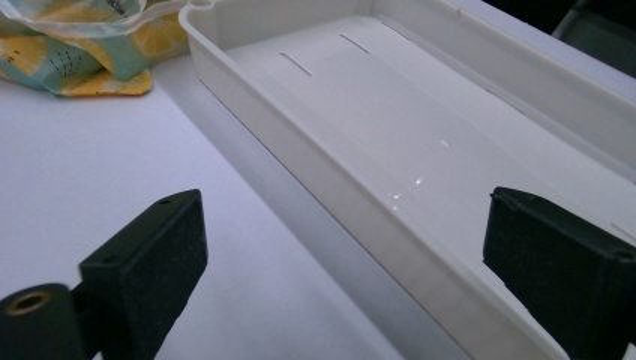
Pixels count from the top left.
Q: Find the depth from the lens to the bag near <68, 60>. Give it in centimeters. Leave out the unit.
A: 18.3
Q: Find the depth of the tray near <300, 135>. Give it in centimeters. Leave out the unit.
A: 14.9
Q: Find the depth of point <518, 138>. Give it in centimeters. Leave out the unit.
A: 23.1
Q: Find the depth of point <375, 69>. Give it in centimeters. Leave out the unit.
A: 25.7
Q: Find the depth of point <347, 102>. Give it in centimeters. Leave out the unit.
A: 22.6
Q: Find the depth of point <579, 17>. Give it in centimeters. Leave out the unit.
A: 114.1
